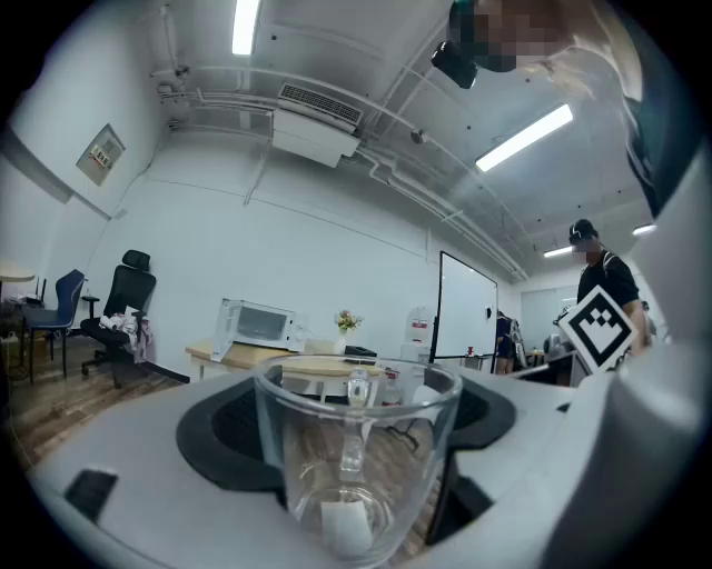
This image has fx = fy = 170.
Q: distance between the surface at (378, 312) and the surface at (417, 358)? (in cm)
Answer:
75.3 cm.
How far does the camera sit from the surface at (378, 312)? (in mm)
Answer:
2143 mm.
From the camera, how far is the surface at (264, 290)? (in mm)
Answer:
1645 mm.
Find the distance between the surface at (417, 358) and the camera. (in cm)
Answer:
189.1 cm.
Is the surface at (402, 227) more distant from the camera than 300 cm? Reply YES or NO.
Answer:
NO.
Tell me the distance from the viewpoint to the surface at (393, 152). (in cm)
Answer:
181.5 cm.
